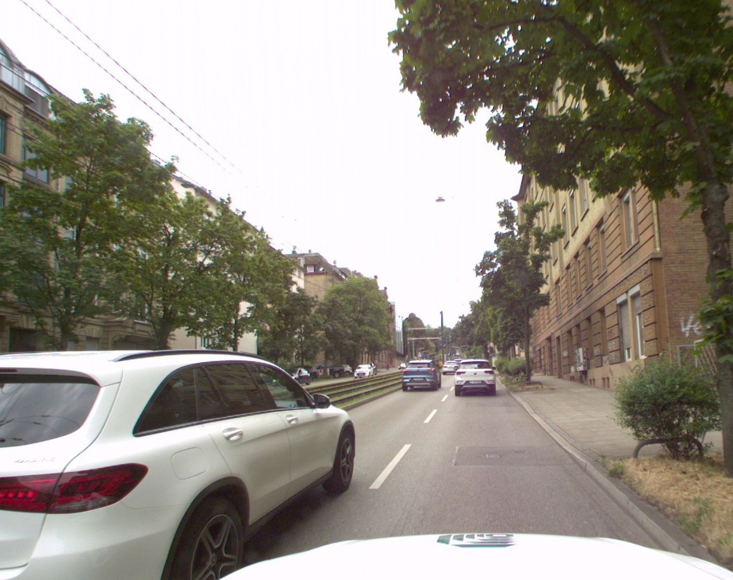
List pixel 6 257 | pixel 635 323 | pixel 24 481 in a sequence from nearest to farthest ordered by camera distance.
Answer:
pixel 24 481, pixel 635 323, pixel 6 257

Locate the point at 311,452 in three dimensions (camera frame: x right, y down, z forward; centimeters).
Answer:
(-51, 156, 463)

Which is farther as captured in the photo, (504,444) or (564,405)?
(564,405)

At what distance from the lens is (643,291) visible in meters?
12.5

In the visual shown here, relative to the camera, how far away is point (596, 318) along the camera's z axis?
58.1 ft

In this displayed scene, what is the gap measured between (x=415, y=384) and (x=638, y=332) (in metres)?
11.3

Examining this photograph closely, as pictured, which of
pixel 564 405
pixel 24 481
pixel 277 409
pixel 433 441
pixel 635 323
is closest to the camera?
pixel 24 481

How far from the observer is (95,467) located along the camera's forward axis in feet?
7.55

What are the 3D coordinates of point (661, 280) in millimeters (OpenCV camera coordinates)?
(7832, -339, 11298)

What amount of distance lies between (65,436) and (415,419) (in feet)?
33.0

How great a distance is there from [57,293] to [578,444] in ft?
83.0

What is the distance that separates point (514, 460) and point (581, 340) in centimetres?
1622

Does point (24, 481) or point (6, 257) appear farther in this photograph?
point (6, 257)

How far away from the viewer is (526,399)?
47.5 ft

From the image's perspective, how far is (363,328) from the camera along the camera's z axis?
65205mm

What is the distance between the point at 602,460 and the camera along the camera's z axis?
5.36m

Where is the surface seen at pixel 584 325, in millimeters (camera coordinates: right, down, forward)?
(9919, 1483, 19786)

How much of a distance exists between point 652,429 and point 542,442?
2839 millimetres

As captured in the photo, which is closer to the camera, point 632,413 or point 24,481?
point 24,481

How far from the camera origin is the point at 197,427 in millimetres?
3100

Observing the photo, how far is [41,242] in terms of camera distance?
2557 centimetres

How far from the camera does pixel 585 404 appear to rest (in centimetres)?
1238

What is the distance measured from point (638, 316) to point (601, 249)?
5.18m
